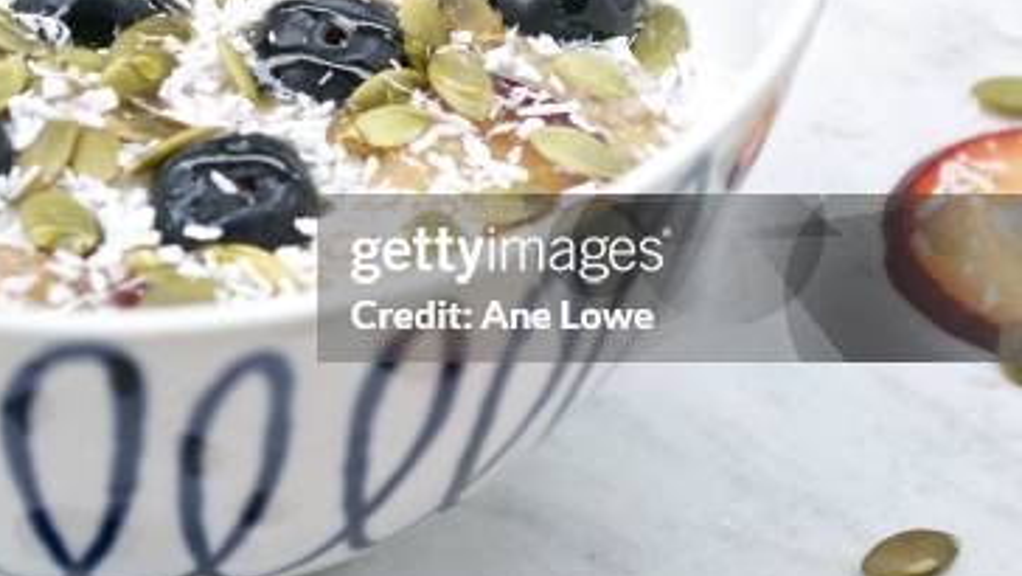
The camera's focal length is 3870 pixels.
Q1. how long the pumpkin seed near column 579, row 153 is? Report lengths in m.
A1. Around 0.010 m long.

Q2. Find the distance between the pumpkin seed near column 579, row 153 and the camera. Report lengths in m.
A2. Its depth is about 0.392 m.

